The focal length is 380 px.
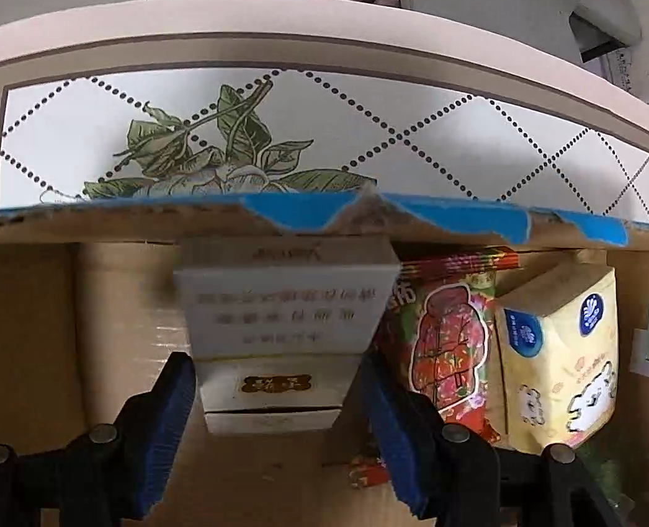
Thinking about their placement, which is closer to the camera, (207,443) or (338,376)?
(338,376)

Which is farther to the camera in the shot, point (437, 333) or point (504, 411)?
point (504, 411)

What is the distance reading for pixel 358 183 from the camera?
175 mm

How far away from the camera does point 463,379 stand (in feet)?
0.52

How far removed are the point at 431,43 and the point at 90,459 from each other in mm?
223

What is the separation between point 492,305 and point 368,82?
0.12m

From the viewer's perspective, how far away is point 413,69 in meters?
0.17

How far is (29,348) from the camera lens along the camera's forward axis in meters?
0.10

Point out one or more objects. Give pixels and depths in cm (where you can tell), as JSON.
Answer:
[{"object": "white dog", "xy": [590, 403]}, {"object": "red pack", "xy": [447, 339], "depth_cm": 15.5}, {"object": "white tissue pack", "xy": [278, 328]}]

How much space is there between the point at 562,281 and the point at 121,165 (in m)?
0.22

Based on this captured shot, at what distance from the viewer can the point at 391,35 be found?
6.71 inches

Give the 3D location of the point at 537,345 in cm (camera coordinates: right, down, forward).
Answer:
(9.7, 3.6, 15.0)

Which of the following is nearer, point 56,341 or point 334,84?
point 56,341

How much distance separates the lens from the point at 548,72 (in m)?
0.19

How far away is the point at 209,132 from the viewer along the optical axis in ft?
0.52

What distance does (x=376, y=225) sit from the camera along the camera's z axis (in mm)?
66

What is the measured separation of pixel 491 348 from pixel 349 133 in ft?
0.42

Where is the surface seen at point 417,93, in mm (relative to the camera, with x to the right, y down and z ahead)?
(50, -86, 177)
